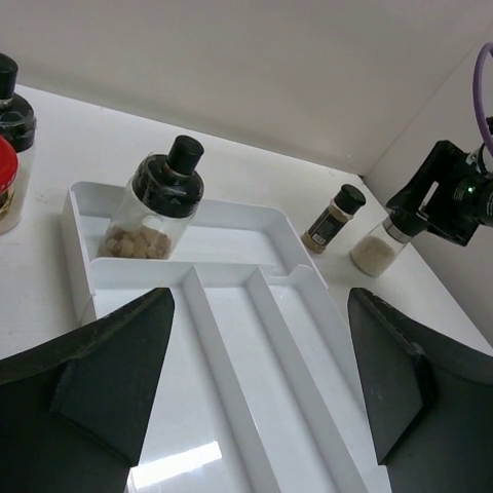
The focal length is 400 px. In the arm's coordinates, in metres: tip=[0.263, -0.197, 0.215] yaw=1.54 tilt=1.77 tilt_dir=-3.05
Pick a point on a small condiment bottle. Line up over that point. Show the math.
Small condiment bottle: at (342, 210)
Spot straight below the gripper: (104, 492)
Error right in the picture ≈ 0.180 m
Error up in the picture ≈ 0.367 m
Picture right, in the arm's axes = (cos(yaw), sin(yaw)) = (cos(1.54), sin(1.54)) = (0.031, 1.000)
Picture up, in the arm's axes = (-sin(yaw), cos(yaw)) = (-1.000, 0.031)
Move = error right × picture right + error up × picture up = 0.180 × (0.031, 1.000) + 0.367 × (-1.000, 0.031) = (-0.361, 0.191) m
New position = tip + move = (0.263, -0.197) + (-0.361, 0.191) = (-0.098, -0.006) m
Distance to move = √((-0.361)² + 0.191²) = 0.408 m
Lined up before moving (within 0.02 m)? 0.408 ≥ 0.02, so no
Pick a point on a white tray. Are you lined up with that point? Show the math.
White tray: at (249, 377)
Spot straight below the gripper: (104, 492)
Error right in the picture ≈ 0.095 m
Error up in the picture ≈ 0.119 m
Picture right, in the arm's axes = (cos(yaw), sin(yaw)) = (cos(1.54), sin(1.54)) = (0.031, 1.000)
Picture up, in the arm's axes = (-sin(yaw), cos(yaw)) = (-1.000, 0.031)
Move = error right × picture right + error up × picture up = 0.095 × (0.031, 1.000) + 0.119 × (-1.000, 0.031) = (-0.116, 0.099) m
New position = tip + move = (0.263, -0.197) + (-0.116, 0.099) = (0.147, -0.098) m
Distance to move = √((-0.116)² + 0.099²) = 0.153 m
Lined up (within 0.02 m)? 0.153 ≥ 0.02, so no
